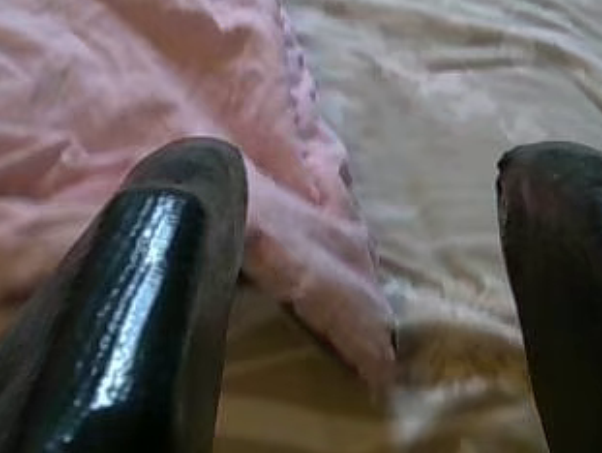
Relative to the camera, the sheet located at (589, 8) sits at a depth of 48.3 cm.
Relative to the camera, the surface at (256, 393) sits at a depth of 31.0 cm.
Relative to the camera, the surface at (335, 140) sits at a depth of 35.4 cm.
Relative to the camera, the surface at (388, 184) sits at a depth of 37.8 cm.
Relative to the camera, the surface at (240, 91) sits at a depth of 34.8 cm.
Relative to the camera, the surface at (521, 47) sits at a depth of 45.1 cm.
